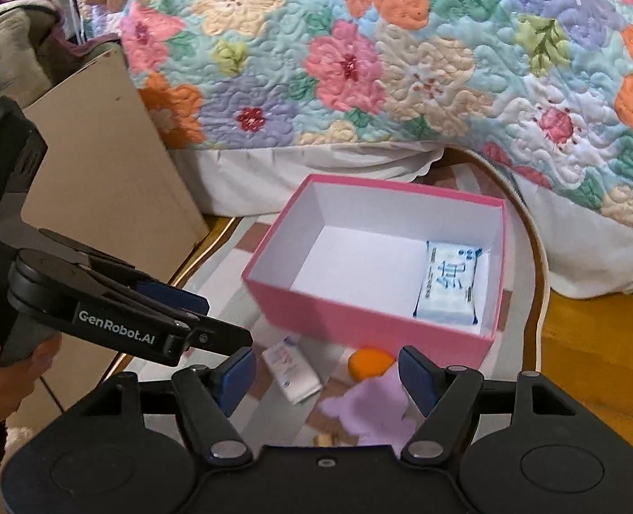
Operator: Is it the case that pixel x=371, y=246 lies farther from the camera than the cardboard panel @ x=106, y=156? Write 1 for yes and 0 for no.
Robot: 1
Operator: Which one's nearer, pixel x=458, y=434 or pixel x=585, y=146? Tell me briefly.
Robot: It's pixel x=458, y=434.
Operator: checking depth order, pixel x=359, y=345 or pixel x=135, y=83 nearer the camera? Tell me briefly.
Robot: Pixel x=359, y=345 is the nearer one.
